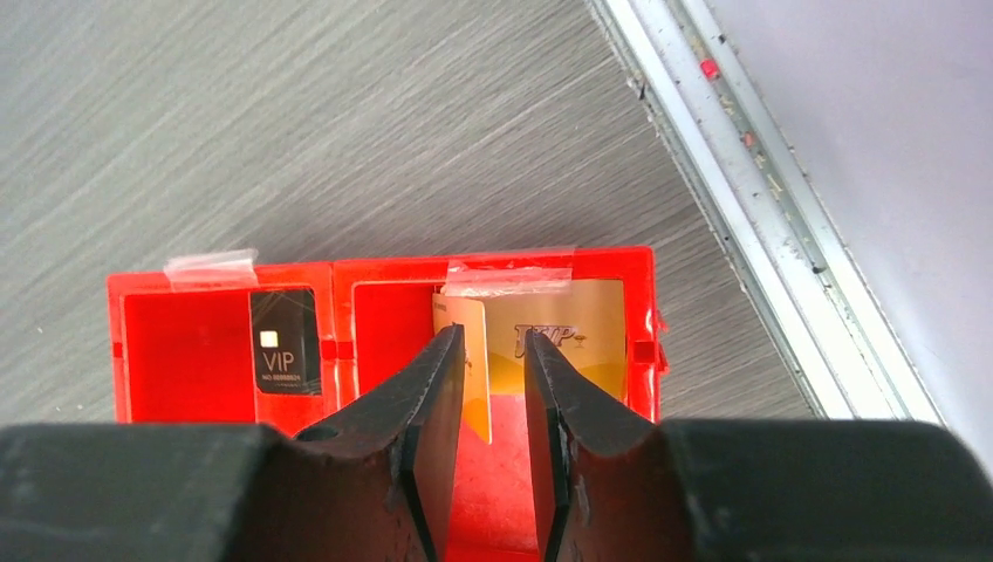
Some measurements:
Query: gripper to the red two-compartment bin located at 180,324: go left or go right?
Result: Left
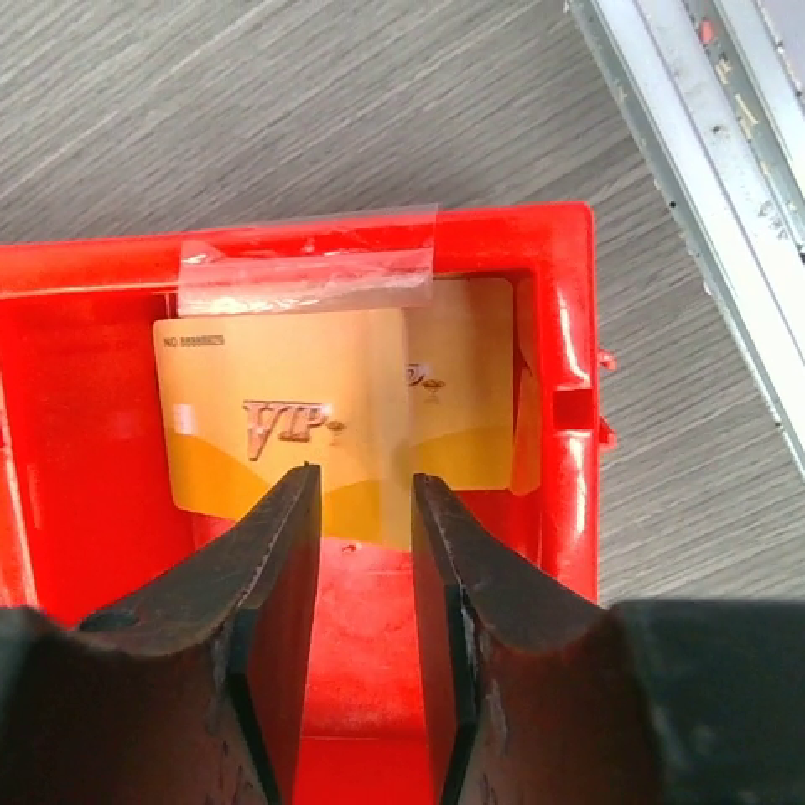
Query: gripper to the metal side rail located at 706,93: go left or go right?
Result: Right
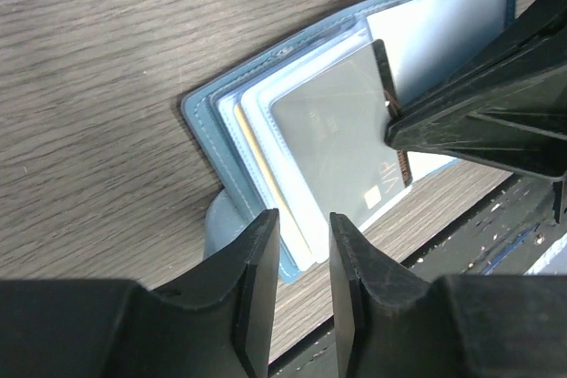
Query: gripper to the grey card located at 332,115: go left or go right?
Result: Right
